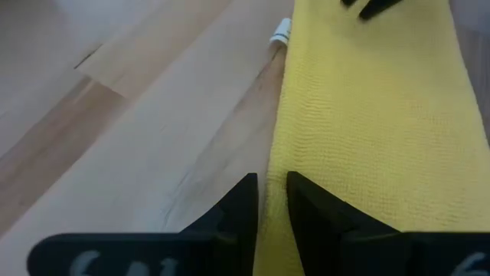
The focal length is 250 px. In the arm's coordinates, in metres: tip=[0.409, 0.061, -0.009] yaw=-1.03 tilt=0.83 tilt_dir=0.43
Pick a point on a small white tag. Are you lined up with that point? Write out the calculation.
Small white tag: pixel (281, 34)
Spot straight below the gripper: (270, 183)
Error right in the picture ~ 0.008 m
Error up in the picture ~ 0.081 m
Picture right, in the arm's axes = (cos(yaw), sin(yaw)) = (cos(-1.03), sin(-1.03)) = (0.515, -0.857)
Picture up, in the arm's axes = (-sin(yaw), cos(yaw)) = (0.857, 0.515)
Move = error right * picture right + error up * picture up = 0.008 * (0.515, -0.857) + 0.081 * (0.857, 0.515) = (0.074, 0.035) m
Goal = tip + move = (0.409, 0.061) + (0.074, 0.035) = (0.483, 0.096) m
Length of the move = sqrt(0.074**2 + 0.035**2) = 0.082 m
Lined up (within 0.02 m)? 0.082 >= 0.02, so no
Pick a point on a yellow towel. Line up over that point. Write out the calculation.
Yellow towel: pixel (378, 135)
Spot straight below the gripper: (270, 183)
Error right in the picture ~ 0.054 m
Error up in the picture ~ 0.024 m
Picture right, in the arm's axes = (cos(yaw), sin(yaw)) = (cos(-1.03), sin(-1.03)) = (0.515, -0.857)
Picture up, in the arm's axes = (-sin(yaw), cos(yaw)) = (0.857, 0.515)
Move = error right * picture right + error up * picture up = 0.054 * (0.515, -0.857) + 0.024 * (0.857, 0.515) = (0.048, -0.034) m
Goal = tip + move = (0.409, 0.061) + (0.048, -0.034) = (0.457, 0.027) m
Length of the move = sqrt(0.048**2 + (-0.034)**2) = 0.059 m
Already lined up (within 0.02 m)? 0.059 >= 0.02, so no
